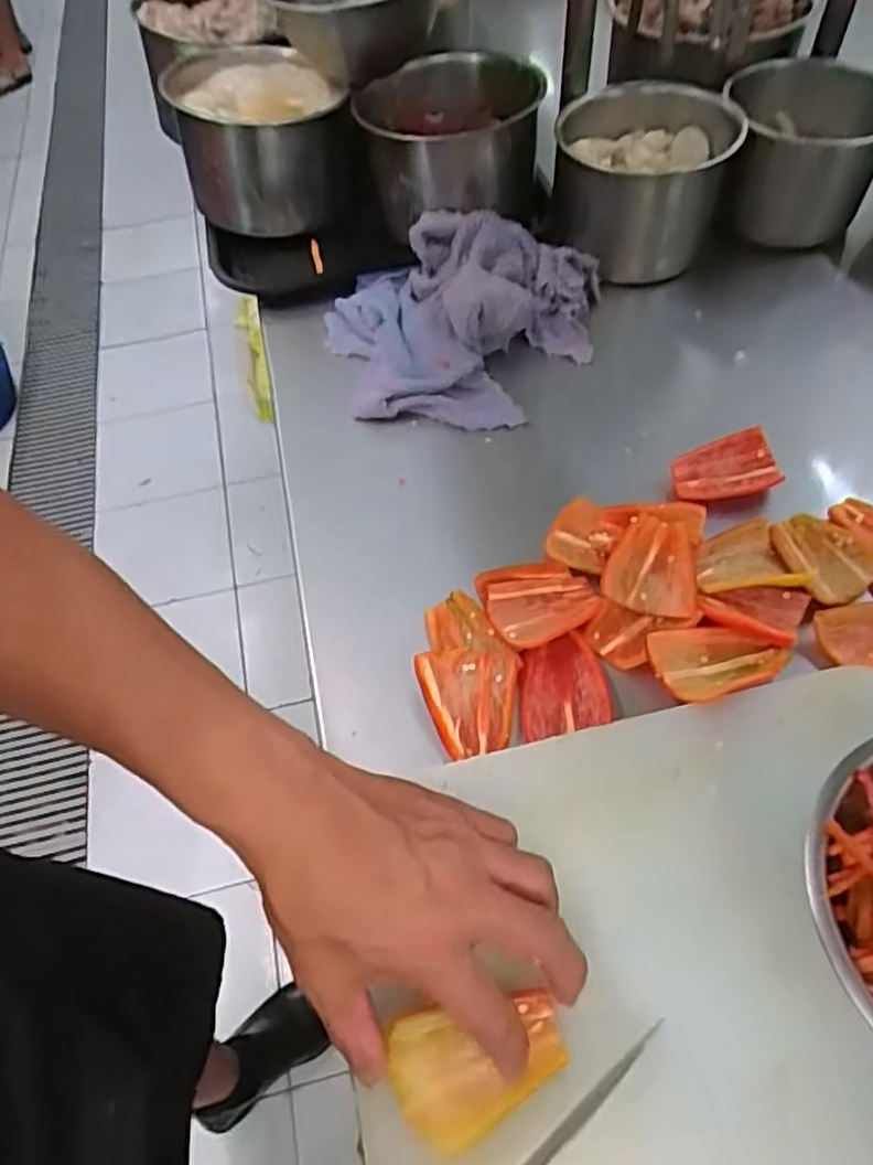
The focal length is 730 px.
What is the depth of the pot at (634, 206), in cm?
65.9
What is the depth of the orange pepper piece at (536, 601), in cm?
47.0
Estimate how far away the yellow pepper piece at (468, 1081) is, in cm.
32.4
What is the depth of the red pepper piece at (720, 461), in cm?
52.8
